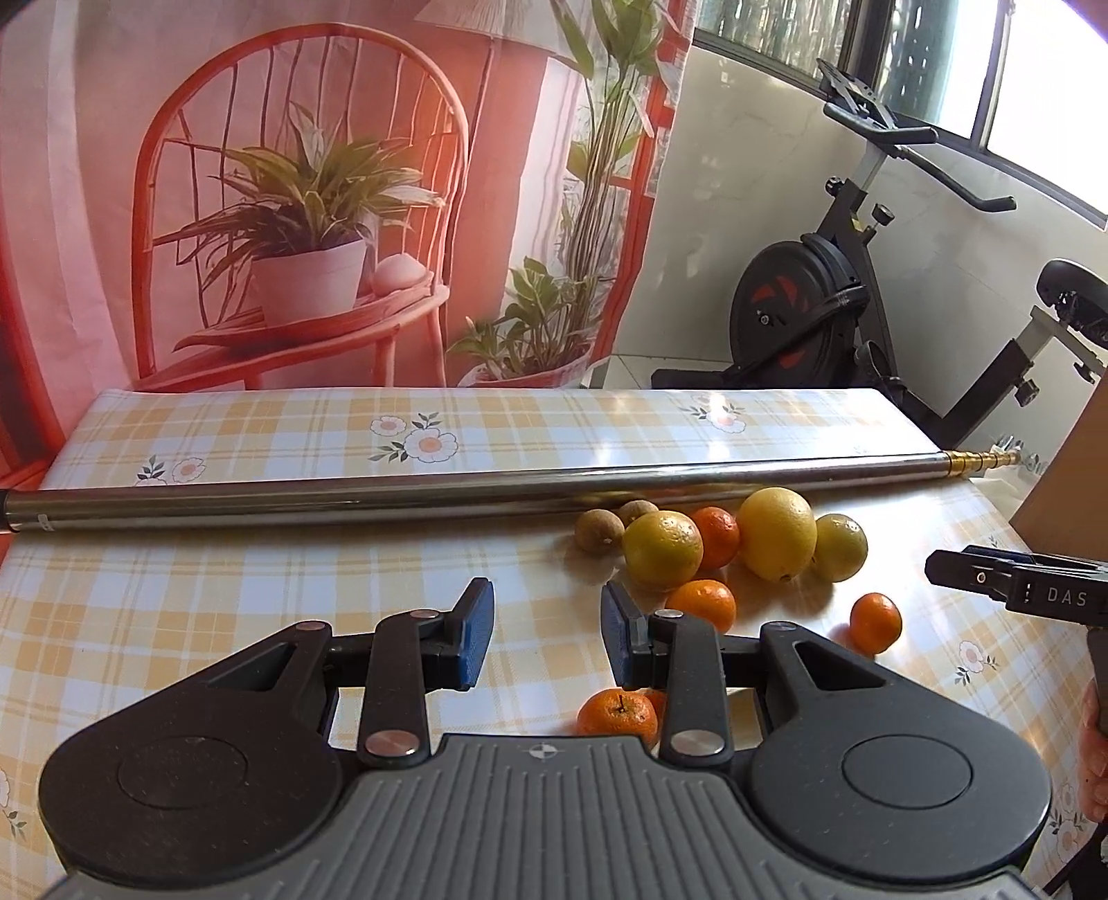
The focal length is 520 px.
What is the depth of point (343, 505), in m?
0.28
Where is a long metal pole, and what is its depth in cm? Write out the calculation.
Location: (467, 495)
Endpoints: (508, 471), (510, 515)
Size in pixels = √((510 - 508)² + (515 - 471)²) = 44 px
Actual size ≈ 2.6 cm
Depth = focal length × actual size / size in pixels = 520 × 2.6 / 44 = 30.7 cm
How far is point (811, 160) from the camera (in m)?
1.20
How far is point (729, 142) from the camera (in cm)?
116.0
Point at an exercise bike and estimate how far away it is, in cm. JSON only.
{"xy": [809, 323], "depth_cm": 109.6}
